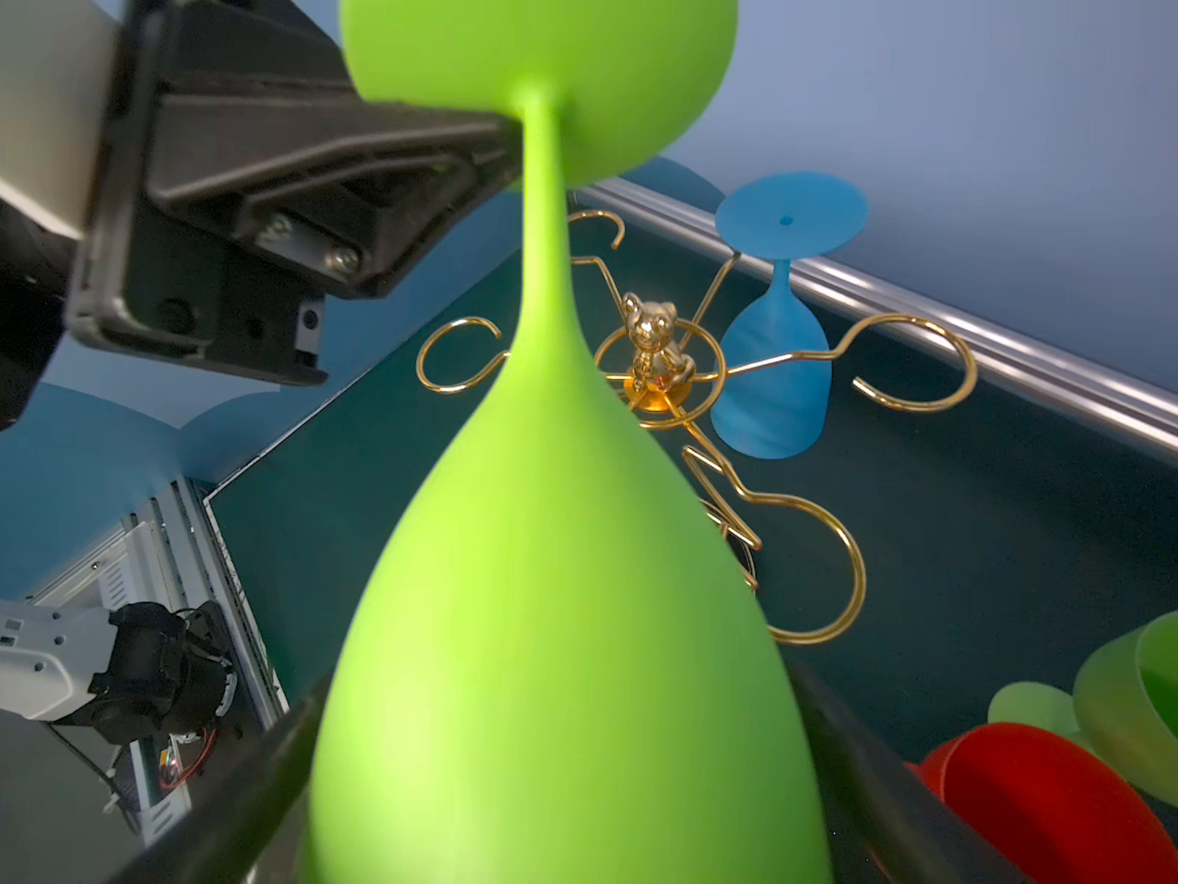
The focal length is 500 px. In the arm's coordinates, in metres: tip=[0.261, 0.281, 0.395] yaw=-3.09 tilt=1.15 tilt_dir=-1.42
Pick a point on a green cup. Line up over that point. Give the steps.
Green cup: at (1139, 713)
Where the gripper would land: (547, 689)
Gap right in the picture: about 0.247 m
Gap up in the picture: about 0.018 m (measured in the arm's xy plane; from this camera angle, the point appears below the landing spot)
Picture right, in the arm's axes = (cos(yaw), sin(yaw)) = (cos(-3.09), sin(-3.09)) = (-0.999, -0.052)
Picture up, in the arm's axes = (-sin(yaw), cos(yaw)) = (0.052, -0.999)
Move = gap right * picture right + gap up * picture up = 0.247 * (-0.999, -0.052) + 0.018 * (0.052, -0.999) = (-0.246, -0.031) m
Goal = tip + move = (0.261, 0.281) + (-0.246, -0.031) = (0.015, 0.250) m
Length of the move = sqrt((-0.246)^2 + (-0.031)^2) = 0.248 m
Already lined up (within 0.02 m)? 0.248 >= 0.02, so no
